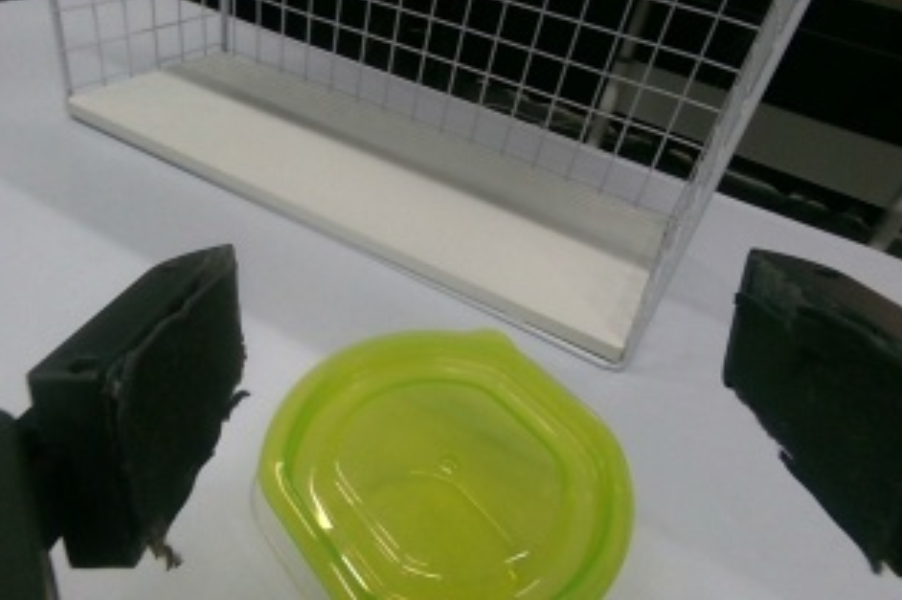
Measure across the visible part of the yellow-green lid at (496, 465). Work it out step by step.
Actual size: about 10.9 cm
Endpoints: (259, 465), (624, 465)
Apparent size = 624 - 259 = 365 px
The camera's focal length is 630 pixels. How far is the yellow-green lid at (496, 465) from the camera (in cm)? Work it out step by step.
Distance from the camera = focal length * actual size / apparent size = 630 * 10.9 / 365 = 18.8 cm
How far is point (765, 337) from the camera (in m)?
0.08
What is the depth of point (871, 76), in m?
1.45
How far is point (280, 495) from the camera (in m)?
0.17
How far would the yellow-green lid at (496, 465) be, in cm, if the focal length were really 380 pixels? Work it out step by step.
Distance from the camera = focal length * actual size / apparent size = 380 * 10.9 / 365 = 11.3 cm
